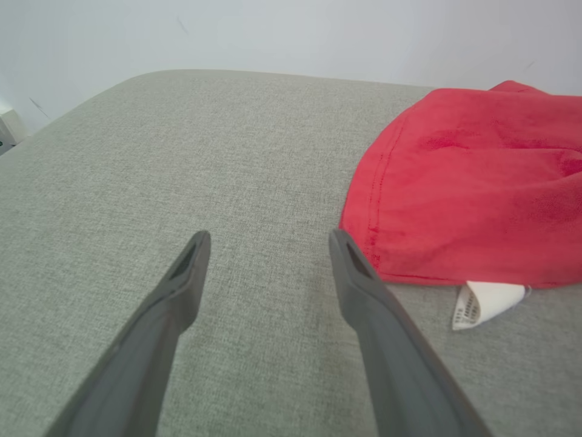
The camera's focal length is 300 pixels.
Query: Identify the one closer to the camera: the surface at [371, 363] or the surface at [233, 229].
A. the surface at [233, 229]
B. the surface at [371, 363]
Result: B. the surface at [371, 363]
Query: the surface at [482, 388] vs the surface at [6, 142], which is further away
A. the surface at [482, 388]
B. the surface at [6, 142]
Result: B. the surface at [6, 142]
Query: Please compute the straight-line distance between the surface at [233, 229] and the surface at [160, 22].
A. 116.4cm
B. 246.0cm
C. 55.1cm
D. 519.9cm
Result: C. 55.1cm
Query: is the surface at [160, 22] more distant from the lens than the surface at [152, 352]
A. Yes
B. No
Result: A. Yes
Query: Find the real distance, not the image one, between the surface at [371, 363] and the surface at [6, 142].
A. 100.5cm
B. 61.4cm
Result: A. 100.5cm
